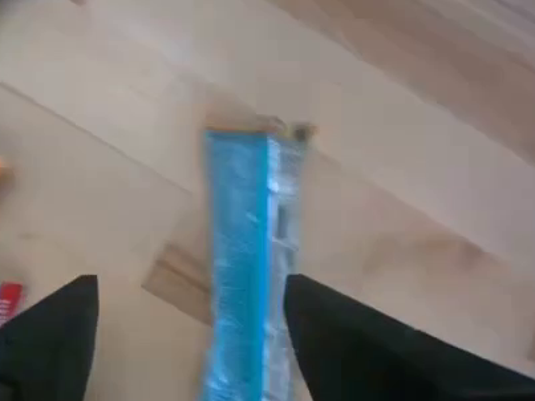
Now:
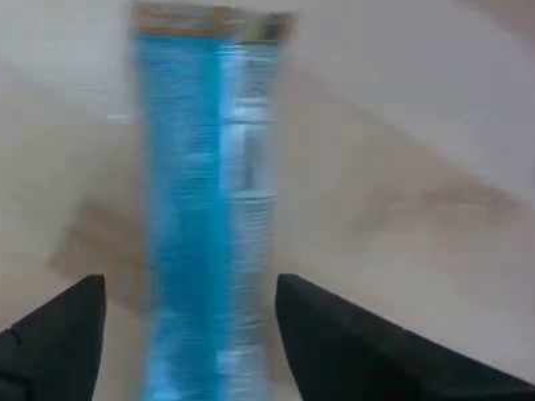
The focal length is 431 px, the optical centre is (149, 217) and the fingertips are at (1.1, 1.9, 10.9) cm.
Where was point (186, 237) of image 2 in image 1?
[240, 271]
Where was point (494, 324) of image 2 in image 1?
[470, 344]
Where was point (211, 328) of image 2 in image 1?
[257, 333]
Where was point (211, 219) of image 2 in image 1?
[257, 260]
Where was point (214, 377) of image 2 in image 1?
[257, 367]
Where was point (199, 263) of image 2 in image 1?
[248, 287]
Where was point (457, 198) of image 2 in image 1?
[435, 247]
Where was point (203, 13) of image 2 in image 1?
[254, 121]
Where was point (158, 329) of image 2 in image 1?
[218, 333]
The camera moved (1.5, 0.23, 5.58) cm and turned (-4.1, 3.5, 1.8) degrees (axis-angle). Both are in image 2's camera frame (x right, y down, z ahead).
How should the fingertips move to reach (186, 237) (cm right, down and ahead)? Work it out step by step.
In image 1: (240, 271)
Lens distortion: small
Corrected for the turn = (240, 271) rotated by (4.1, -3.5, -1.8) degrees = (213, 237)
Shift in x = 213 - 186 = 27 px
Pixels from centre = 213 - 149 = 64 px
Depth = (focal length * move right - pixels from centre * move ahead) / shift = (431 * 1.5 - 64 * 5.58) / 27 = (646.5 - 357.12) / 27 = 289.38 / 27 = 10.7 cm
Right of the camera = (x - centre x) * depth / focal length = (186 - 149) * 10.7 / 431 = 0.9 cm
Down from the camera = (y - centre y) * depth / focal length = (237 - 217) * 10.7 / 431 = 0.5 cm
Offset = (right, down, depth) - fingertips = (0.9, 0.5, 10.7) - (1.1, 1.9, 10.9) = (-0.2, -1.4, -0.2) cm
Is that point where the fingertips would close? maybe
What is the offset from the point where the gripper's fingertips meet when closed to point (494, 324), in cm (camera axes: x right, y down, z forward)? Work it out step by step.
In image 1: (470, 344)
Lens distortion: small
Corrected for the turn = (470, 344) rotated by (4.1, -3.5, -1.8) degrees = (429, 298)
Shift in x = 429 - 494 = -65 px
Pixels from centre = 429 - 149 = 280 px
Depth = (focal length * move right - pixels from centre * move ahead) / shift = (431 * 1.5 - 280 * 5.58) / (-65) = (646.5 - 1562.4) / (-65) = -915.9 / (-65) = 14.1 cm
Right of the camera ~ 11.5 cm
Down from the camera ~ 3.5 cm
Offset = (right, down, depth) - fingertips = (11.5, 3.5, 14.1) - (1.1, 1.9, 10.9) = (10.4, 1.6, 3.2) cm
Is that point where the fingertips would close? no
